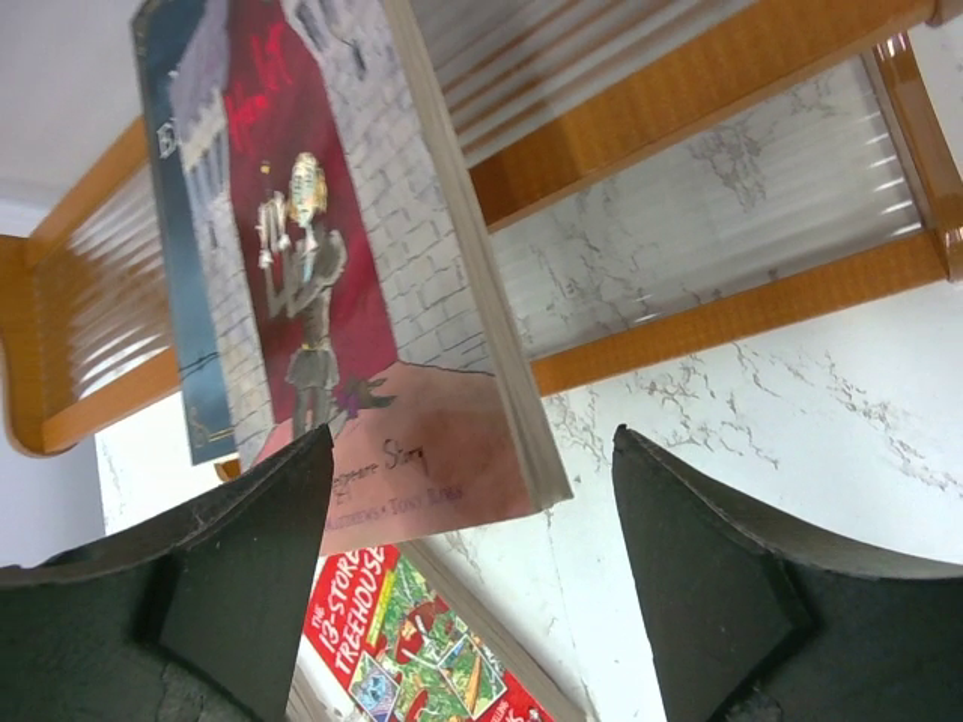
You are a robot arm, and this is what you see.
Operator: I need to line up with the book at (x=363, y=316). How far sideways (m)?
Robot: I need to move sideways to line up with the book at (x=363, y=316), and the move is 0.030 metres left.
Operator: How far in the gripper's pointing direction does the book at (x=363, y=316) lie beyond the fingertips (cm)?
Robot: The remaining forward travel before the fingers are even with the book at (x=363, y=316) is 3.6 centimetres.
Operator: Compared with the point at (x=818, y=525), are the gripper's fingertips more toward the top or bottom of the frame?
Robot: The gripper's fingertips are closer to the top edge than the point at (x=818, y=525).
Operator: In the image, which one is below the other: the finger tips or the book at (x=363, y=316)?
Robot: The finger tips appear below the book at (x=363, y=316) in the image.
